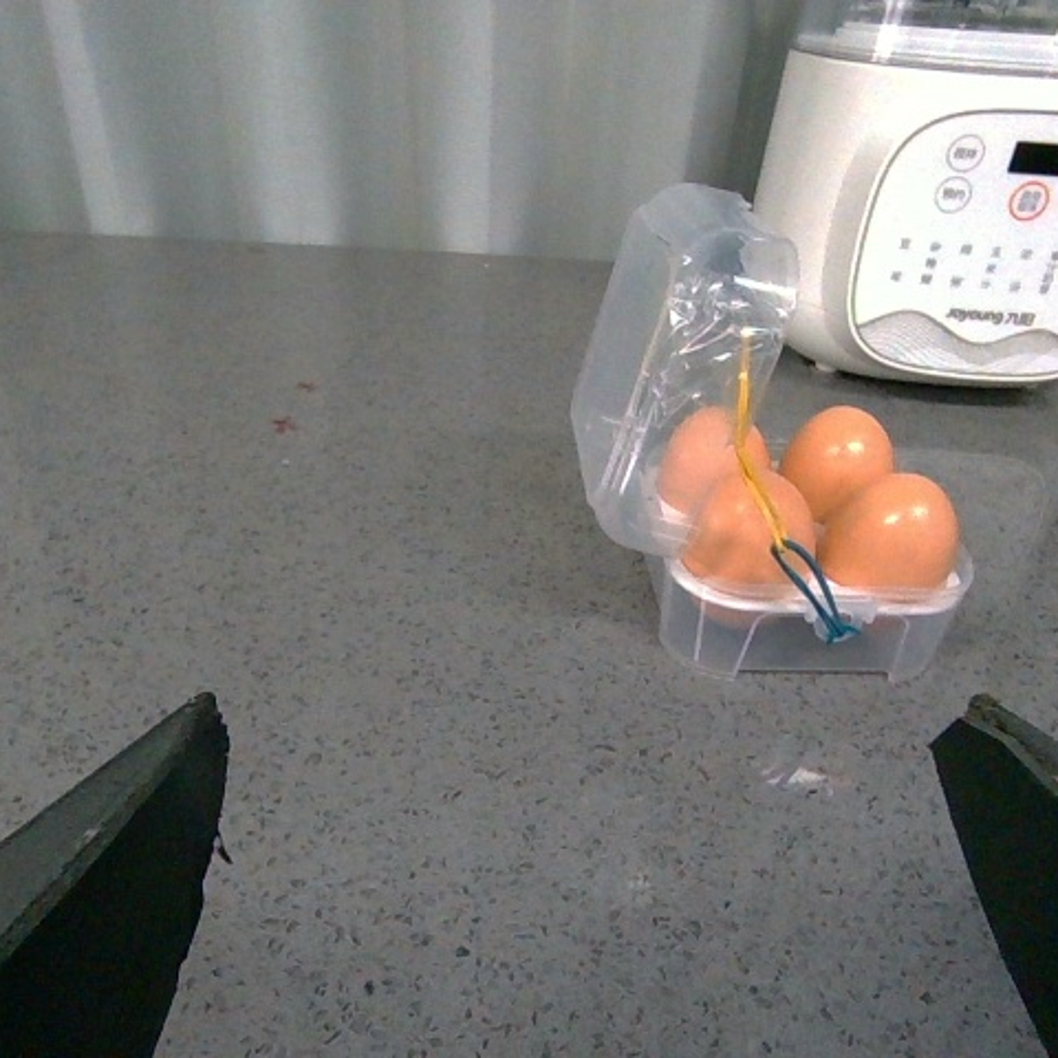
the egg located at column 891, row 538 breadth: 0.039 m
